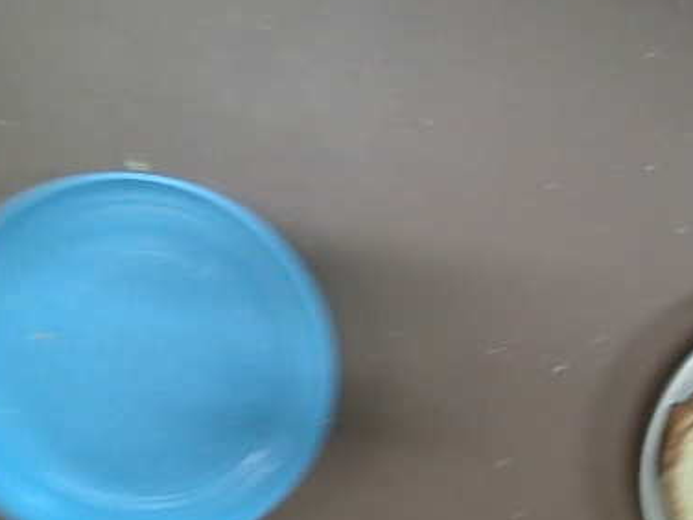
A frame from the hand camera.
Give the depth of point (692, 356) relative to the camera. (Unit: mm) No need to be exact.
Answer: 375
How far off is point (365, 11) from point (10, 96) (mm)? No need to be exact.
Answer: 179
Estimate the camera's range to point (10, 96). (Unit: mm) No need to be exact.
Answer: 355
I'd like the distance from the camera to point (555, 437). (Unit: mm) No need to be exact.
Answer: 400
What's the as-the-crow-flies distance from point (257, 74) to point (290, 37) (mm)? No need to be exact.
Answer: 24
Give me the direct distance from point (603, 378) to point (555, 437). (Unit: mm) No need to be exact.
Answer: 43
